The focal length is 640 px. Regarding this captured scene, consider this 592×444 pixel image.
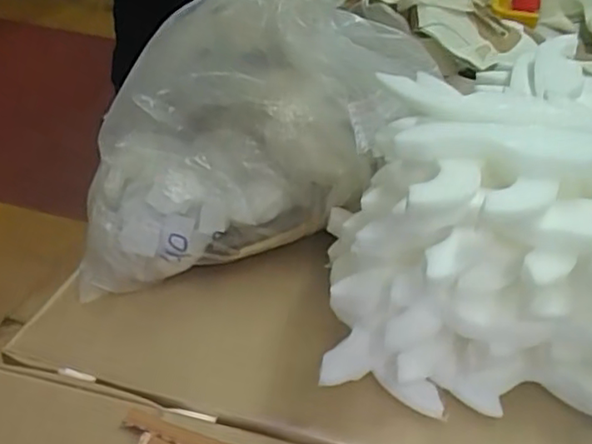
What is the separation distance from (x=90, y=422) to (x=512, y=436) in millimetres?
288

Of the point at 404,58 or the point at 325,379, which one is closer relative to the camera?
the point at 325,379

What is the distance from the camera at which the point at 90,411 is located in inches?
17.48

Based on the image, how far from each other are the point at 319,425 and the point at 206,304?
0.148 meters

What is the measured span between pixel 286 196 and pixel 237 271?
7.9 centimetres

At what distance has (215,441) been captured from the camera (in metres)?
0.425

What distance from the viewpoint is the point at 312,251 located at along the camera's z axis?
22.90 inches

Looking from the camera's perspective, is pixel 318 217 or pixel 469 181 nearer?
pixel 469 181

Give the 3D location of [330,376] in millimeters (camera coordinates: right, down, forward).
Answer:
(23, 103, 434)

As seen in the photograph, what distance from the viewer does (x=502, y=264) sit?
428mm

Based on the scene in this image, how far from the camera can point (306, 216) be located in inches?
22.97

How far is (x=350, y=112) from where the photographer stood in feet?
1.744

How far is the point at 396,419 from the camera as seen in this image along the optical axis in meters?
0.461

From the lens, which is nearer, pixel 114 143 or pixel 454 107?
pixel 454 107

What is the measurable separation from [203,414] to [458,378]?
18.0 centimetres

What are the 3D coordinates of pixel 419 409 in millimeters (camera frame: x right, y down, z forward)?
(89, 134, 466)

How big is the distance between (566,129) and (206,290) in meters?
0.315

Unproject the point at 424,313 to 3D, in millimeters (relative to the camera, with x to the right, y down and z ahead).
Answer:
(87, 61, 434)

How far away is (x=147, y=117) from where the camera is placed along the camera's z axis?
0.531 metres

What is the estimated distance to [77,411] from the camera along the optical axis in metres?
0.443

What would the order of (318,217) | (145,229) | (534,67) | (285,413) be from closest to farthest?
(285,413)
(145,229)
(318,217)
(534,67)

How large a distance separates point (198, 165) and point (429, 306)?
227mm

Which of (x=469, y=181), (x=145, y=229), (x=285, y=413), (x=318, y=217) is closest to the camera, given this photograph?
(x=469, y=181)
